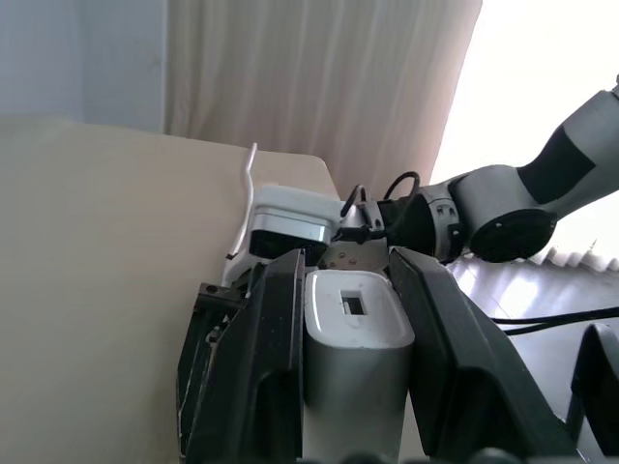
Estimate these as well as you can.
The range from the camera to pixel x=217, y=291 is 22 centimetres.
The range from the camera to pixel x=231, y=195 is 50 centimetres.
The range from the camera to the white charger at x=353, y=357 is 7 centimetres.
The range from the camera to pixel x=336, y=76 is 141 centimetres.
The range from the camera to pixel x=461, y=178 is 33 centimetres.
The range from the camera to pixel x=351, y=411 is 7 centimetres.
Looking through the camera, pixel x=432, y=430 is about 6 centimetres away.
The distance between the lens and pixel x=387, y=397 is 7 centimetres.
